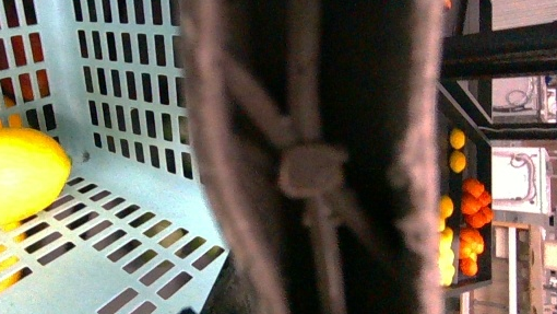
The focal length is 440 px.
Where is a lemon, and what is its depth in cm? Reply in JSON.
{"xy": [3, 177], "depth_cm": 26.1}
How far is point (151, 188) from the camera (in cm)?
30.7
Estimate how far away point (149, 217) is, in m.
0.289
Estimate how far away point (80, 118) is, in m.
0.340
